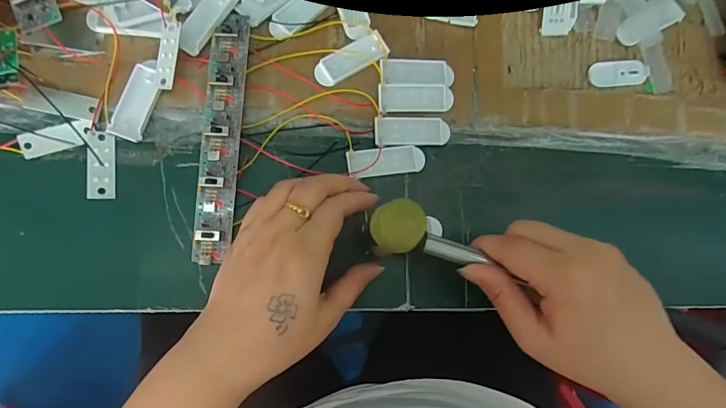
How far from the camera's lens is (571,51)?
353 mm

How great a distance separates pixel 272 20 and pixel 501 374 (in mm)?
428

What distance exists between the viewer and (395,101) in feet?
1.062

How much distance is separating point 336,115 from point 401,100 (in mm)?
50

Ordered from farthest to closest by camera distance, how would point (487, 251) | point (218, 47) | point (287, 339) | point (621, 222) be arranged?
1. point (621, 222)
2. point (218, 47)
3. point (487, 251)
4. point (287, 339)

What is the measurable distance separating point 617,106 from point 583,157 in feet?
0.163

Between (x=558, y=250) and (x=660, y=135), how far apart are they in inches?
7.57

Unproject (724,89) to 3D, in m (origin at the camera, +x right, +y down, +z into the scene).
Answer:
(0.301, -0.095, 0.364)

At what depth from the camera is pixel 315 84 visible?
1.052ft

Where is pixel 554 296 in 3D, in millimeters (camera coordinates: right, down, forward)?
(105, 50, 240)

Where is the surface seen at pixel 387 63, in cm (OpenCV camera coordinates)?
(1.8, -10.5, 32.6)

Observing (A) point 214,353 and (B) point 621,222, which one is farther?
(B) point 621,222

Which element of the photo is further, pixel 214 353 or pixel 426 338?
pixel 426 338

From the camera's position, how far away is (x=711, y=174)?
36.3 centimetres

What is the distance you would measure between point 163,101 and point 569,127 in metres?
0.304

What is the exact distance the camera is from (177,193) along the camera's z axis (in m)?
0.298

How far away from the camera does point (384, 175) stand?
0.320m

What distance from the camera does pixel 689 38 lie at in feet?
1.197

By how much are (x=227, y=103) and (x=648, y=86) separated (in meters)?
0.331

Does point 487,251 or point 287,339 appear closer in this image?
point 287,339

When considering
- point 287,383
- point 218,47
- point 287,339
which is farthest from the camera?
point 287,383

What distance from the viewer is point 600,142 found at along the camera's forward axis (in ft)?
1.157

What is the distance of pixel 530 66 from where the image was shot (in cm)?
35.0
